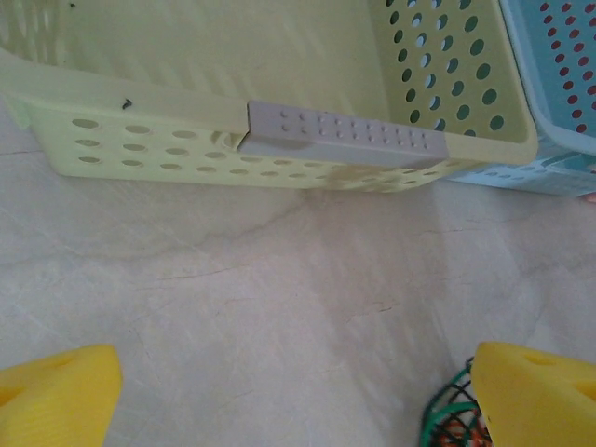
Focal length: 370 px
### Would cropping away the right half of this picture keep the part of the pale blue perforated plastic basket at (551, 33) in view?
no

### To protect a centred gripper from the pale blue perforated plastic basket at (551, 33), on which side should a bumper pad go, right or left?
right

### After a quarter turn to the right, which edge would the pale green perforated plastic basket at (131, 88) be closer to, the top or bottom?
top

